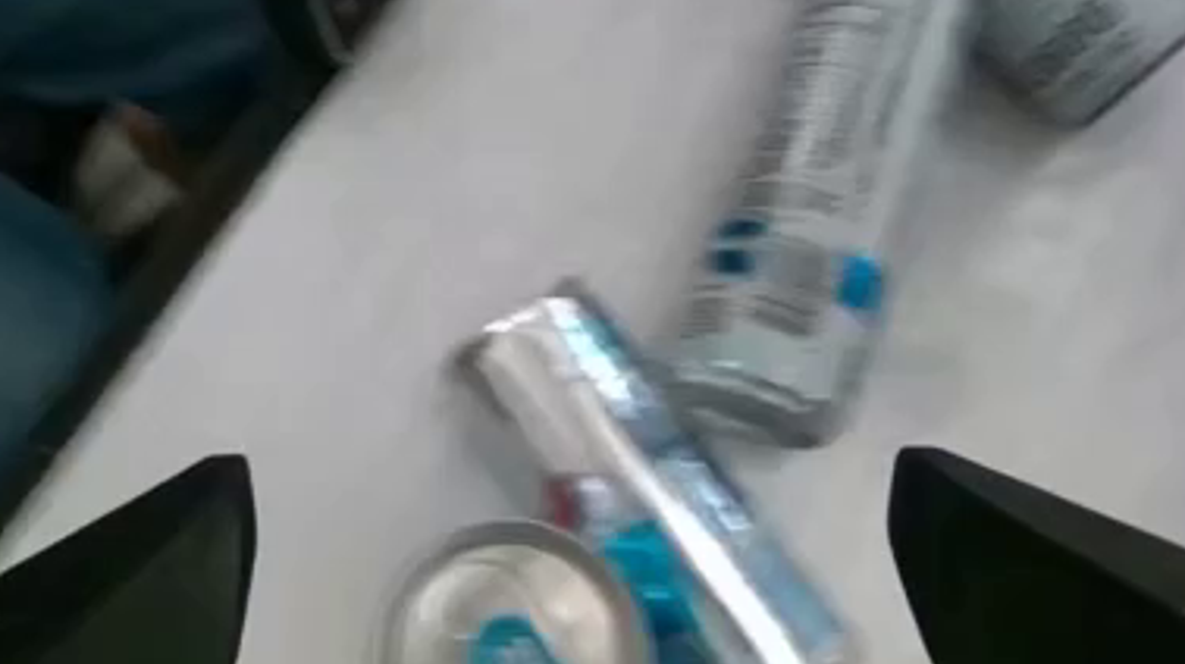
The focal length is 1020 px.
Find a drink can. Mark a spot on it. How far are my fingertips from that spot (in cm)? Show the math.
Where the fingertips would meet: at (565, 517), depth ≈ 10.9 cm
Drink can: at (782, 317), depth ≈ 28.7 cm
Ahead = object depth − fingertip depth = 28.7 − 10.9 = 17.8 cm
Right of the fingertips ≈ 7.9 cm
Down from the fingertips ≈ -2.6 cm
Total distance = √(ahead² + right² + down²) = √(17.8² + 7.9² + (-2.6)²) = 19.6 cm
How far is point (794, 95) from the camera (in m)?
0.31
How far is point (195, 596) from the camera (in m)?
0.09
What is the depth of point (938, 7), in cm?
31.1
